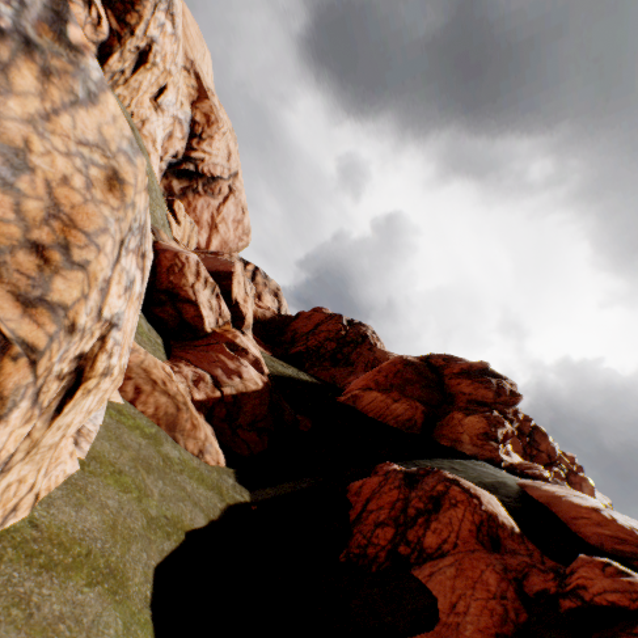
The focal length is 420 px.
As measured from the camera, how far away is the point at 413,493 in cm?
1448

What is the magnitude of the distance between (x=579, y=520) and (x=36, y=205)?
17757 mm

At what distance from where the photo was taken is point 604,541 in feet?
44.9

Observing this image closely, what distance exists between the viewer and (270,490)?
16656 mm

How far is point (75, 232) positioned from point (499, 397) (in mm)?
28394

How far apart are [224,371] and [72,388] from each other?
15420 millimetres

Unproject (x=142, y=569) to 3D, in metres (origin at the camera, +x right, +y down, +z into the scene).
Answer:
(-4.06, 5.77, 8.99)

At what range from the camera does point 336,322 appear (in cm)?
5370

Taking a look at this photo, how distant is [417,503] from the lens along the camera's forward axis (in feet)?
46.1

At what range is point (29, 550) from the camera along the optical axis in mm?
7037

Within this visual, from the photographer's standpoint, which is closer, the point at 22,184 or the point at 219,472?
the point at 22,184

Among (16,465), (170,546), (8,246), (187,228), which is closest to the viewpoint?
(8,246)

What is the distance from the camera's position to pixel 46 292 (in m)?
4.98

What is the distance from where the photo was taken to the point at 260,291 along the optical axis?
79.7 meters

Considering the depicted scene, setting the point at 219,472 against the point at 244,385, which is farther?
the point at 244,385

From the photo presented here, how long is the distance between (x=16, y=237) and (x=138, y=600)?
772 centimetres

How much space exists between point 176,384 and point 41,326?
38.7ft

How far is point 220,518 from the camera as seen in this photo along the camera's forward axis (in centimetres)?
1350

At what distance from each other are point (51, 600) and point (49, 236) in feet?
20.6

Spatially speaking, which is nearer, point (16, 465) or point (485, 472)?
point (16, 465)

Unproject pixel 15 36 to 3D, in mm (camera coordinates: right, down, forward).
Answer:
(-3591, -3308, 4983)

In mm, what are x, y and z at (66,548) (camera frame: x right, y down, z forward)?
(-4996, 4548, 7672)

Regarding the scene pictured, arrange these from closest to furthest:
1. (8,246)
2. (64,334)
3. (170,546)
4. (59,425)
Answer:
(8,246) → (64,334) → (59,425) → (170,546)
